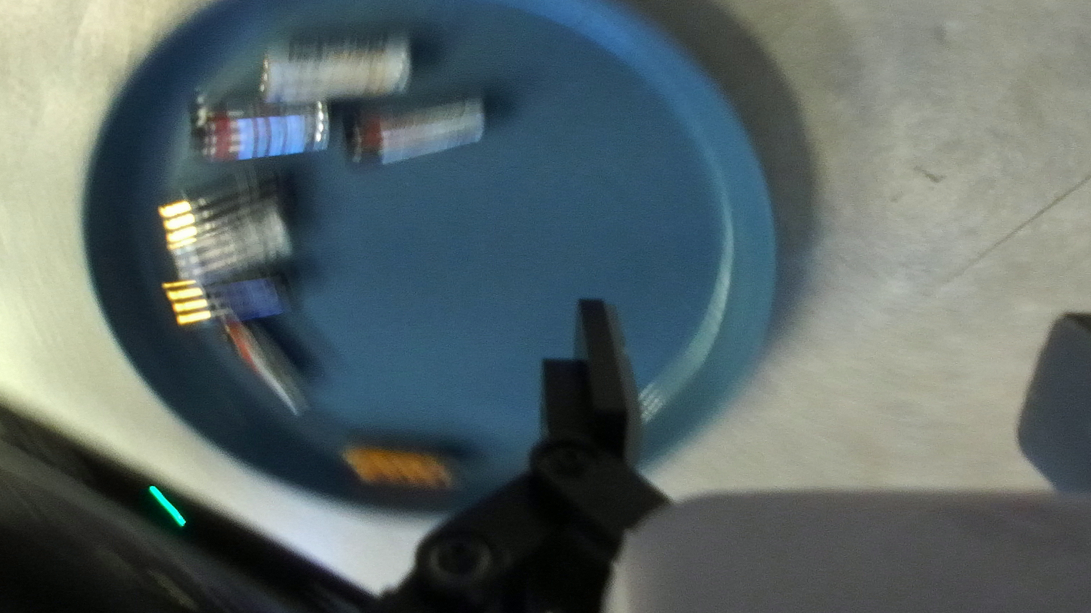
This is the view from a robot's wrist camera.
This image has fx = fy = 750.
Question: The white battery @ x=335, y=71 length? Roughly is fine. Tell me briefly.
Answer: Looks like 5cm.

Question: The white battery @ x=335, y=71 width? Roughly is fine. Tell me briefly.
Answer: Around 2cm, I'd say.

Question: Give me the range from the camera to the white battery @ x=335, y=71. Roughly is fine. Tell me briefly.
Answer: About 24cm.

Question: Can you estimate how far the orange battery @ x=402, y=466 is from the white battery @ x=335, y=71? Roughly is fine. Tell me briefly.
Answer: ~18cm

